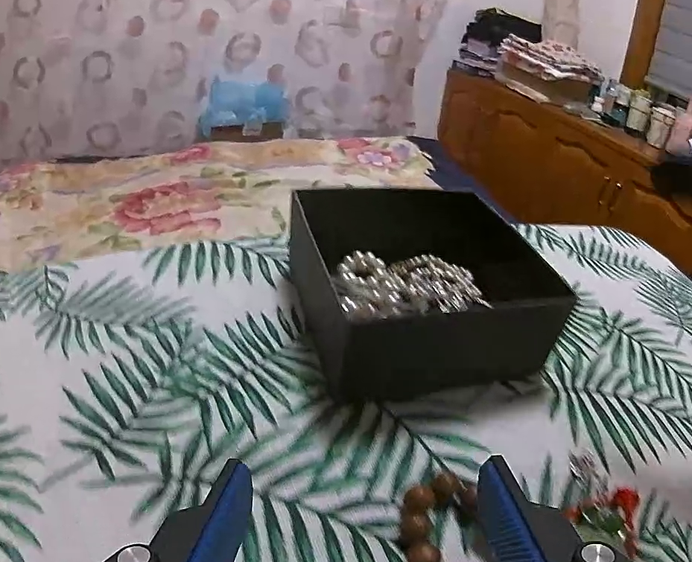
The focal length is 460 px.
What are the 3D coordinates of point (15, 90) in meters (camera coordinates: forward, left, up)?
(1.460, 1.401, 0.879)

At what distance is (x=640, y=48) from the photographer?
146.5cm

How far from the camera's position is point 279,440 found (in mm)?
196

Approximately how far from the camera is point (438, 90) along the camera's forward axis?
216.7 cm

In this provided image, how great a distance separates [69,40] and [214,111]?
75.0 centimetres

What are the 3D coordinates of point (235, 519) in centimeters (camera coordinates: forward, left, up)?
(9.8, 2.8, -5.7)

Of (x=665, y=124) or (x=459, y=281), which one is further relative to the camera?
(x=665, y=124)

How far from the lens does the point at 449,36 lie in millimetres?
2015

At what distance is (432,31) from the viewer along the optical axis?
1955 mm

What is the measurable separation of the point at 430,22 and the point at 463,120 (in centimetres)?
51.8

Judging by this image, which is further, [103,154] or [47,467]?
[103,154]

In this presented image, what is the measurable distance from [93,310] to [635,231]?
4.805 feet

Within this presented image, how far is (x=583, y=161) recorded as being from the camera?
1.414 m

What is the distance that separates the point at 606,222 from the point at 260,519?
4.989ft

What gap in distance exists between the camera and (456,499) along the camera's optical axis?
6.83 inches

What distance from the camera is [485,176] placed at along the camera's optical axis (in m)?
1.979

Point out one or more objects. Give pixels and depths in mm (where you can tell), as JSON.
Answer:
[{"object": "black open box", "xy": [524, 299]}, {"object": "wooden dresser", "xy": [591, 180], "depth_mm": 1389}]

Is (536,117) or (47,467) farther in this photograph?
(536,117)
